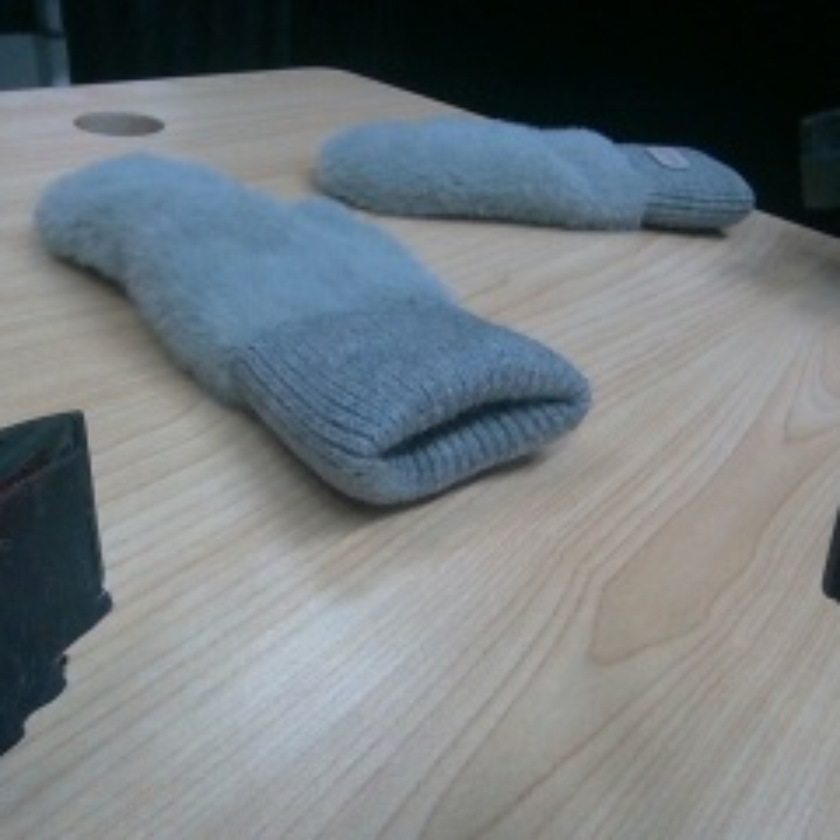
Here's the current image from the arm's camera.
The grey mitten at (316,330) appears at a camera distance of 8.3 inches.
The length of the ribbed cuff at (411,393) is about 3.5 inches.
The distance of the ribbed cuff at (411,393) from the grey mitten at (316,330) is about 1.4 inches.
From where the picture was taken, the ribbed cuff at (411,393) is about 7.6 inches away.
